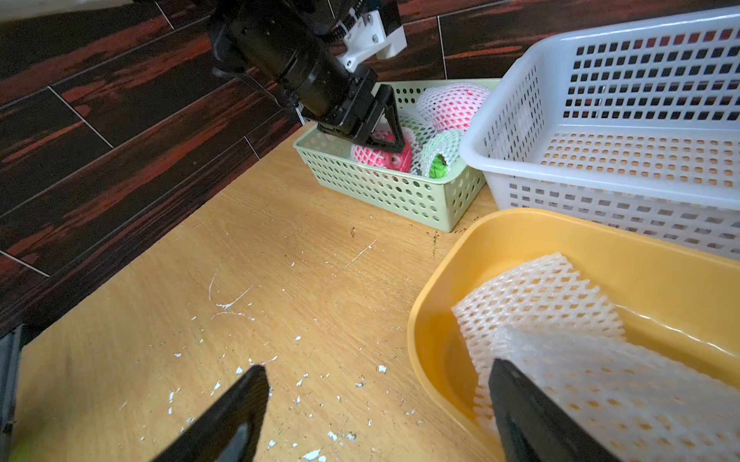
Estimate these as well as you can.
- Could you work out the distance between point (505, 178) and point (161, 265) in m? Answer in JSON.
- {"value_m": 0.58}
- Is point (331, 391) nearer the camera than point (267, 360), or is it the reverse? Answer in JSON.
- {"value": "point (331, 391)"}
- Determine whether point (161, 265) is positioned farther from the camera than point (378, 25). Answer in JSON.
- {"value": true}
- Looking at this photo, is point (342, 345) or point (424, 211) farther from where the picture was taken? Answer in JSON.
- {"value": "point (424, 211)"}
